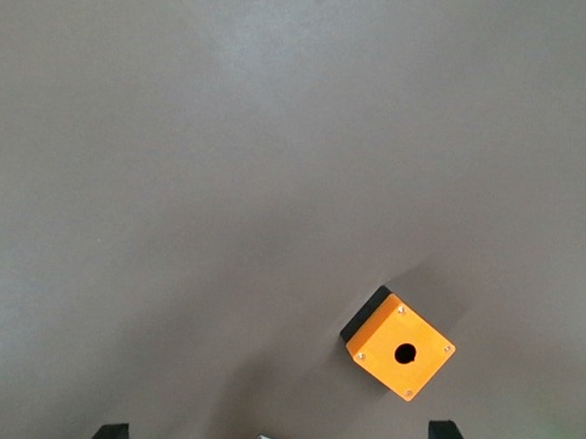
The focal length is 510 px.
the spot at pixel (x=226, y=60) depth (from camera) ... 476 millimetres
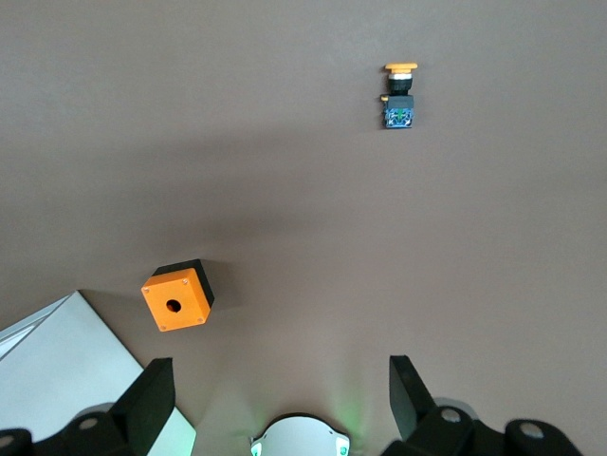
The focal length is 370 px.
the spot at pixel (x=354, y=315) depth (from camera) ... 606 millimetres
